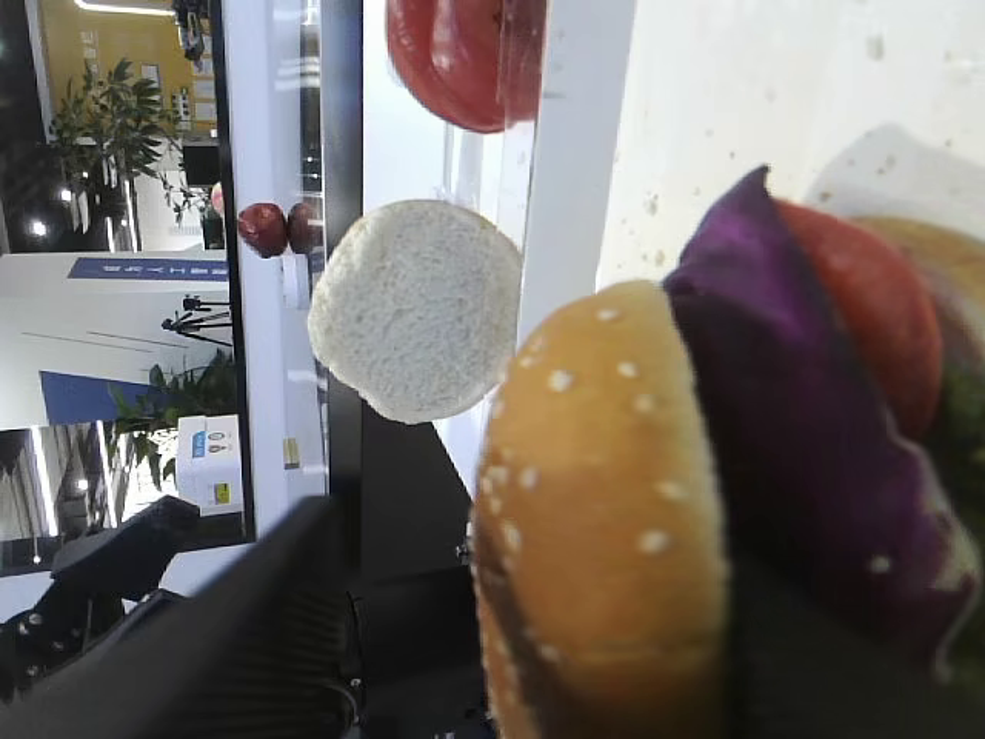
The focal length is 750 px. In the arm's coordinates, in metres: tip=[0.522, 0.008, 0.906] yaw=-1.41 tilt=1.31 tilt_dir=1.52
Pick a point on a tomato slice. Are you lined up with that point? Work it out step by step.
Tomato slice: at (870, 308)
Going straight down, the gripper lands at: (906, 508)
Offset right in the image ≈ 0.016 m (measured in the arm's xy plane; from this camera angle, the point appears left of the landing spot)
Offset up in the image ≈ 0.040 m
Image right, in the arm's axes = (cos(yaw), sin(yaw)) = (cos(-1.41), sin(-1.41)) = (0.160, -0.987)
Image up, in the arm's axes = (-sin(yaw), cos(yaw)) = (0.987, 0.160)
Move = offset right × image right + offset up × image up = 0.016 × (0.160, -0.987) + 0.040 × (0.987, 0.160) = (0.042, -0.009) m
Goal = tip + move = (0.522, 0.008) + (0.042, -0.009) = (0.564, -0.001) m
Length of the move = √(0.042² + (-0.009)²) = 0.043 m
Lined up (within 0.02 m)? 0.043 ≥ 0.02, so no
